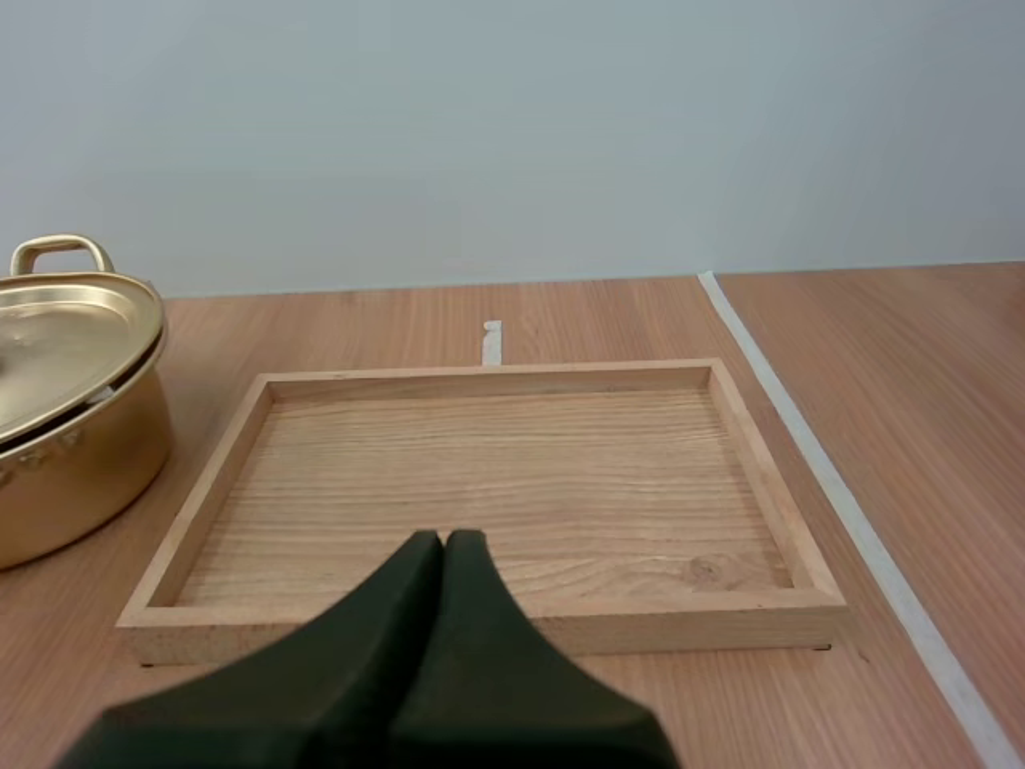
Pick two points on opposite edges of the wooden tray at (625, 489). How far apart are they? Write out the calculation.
Physical size ≈ 25.9 cm
Edges: (175, 520), (793, 502)
Apparent size = √((793 - 175)² + (520 - 502)²) = 618 px
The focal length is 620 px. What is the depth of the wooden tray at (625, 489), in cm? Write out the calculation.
Distance = focal length × physical size / apparent size = 620 × 25.9 / 618 = 26.0 cm
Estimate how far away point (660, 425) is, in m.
0.323
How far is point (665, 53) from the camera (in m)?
0.386
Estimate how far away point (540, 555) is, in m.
0.259
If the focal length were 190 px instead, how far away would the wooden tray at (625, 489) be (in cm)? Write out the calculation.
Distance = focal length × physical size / apparent size = 190 × 25.9 / 618 = 8.0 cm
